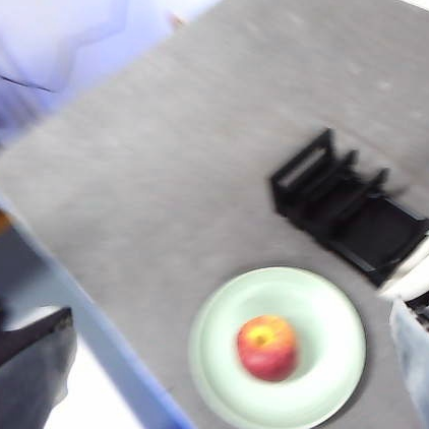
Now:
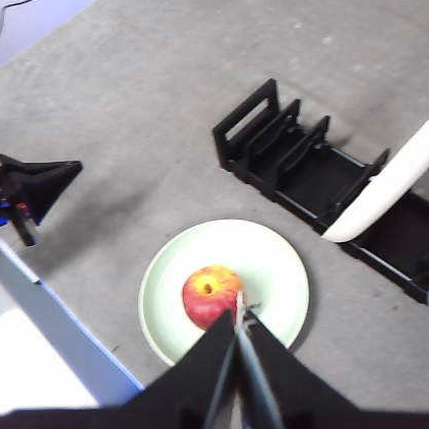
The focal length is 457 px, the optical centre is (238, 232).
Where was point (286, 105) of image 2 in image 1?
[342, 153]
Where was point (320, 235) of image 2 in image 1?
[377, 288]
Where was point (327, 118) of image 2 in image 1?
[385, 170]
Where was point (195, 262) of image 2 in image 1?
[248, 311]
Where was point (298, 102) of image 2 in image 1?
[355, 152]
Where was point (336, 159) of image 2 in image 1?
[393, 210]
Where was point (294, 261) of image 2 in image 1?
[348, 314]
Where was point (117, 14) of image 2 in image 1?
[178, 56]
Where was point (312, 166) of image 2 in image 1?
[368, 215]
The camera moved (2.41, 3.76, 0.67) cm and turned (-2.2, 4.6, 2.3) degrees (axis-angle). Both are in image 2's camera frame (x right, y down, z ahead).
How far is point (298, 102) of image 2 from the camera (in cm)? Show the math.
In image 1: (355, 152)
Lens distortion: small
With the camera's turn undone = (355, 152) rotated by (2.2, -4.6, -2.3) degrees = (314, 131)
Disparity in y = 131 − 102 = 29 px
Pixels from centre = 131 − 232 = -101 px
Depth = (focal length × move down − pixels from centre × move ahead) ÷ disparity = (457 × 3.76 − (-101) × 0.67) ÷ 29 = (1718.32 − (-67.67)) ÷ 29 = 1785.99 ÷ 29 = 61.6 cm
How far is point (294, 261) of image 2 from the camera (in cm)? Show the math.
In image 1: (348, 314)
Lens distortion: small
With the camera's turn undone = (348, 314) rotated by (2.2, -4.6, -2.3) degrees = (312, 291)
Disparity in y = 291 − 261 = 30 px
Pixels from centre = 291 − 232 = 59 px
Depth = (focal length × move down − pixels from centre × move ahead) ÷ disparity = (457 × 3.76 − 59 × 0.67) ÷ 30 = (1718.32 − 39.53) ÷ 30 = 1678.79 ÷ 30 = 56.0 cm
